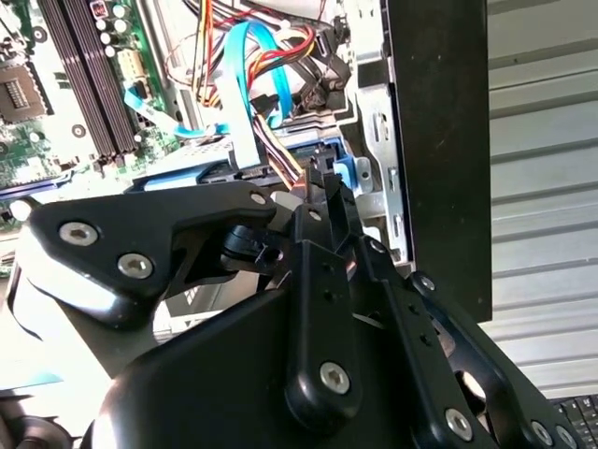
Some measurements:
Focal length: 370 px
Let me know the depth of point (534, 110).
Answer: ~30.6 cm
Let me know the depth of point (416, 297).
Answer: ~10.4 cm
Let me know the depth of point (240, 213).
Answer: ~10.7 cm
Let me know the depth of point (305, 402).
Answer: ~6.2 cm
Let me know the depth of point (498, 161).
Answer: ~32.3 cm
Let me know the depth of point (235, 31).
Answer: ~14.2 cm
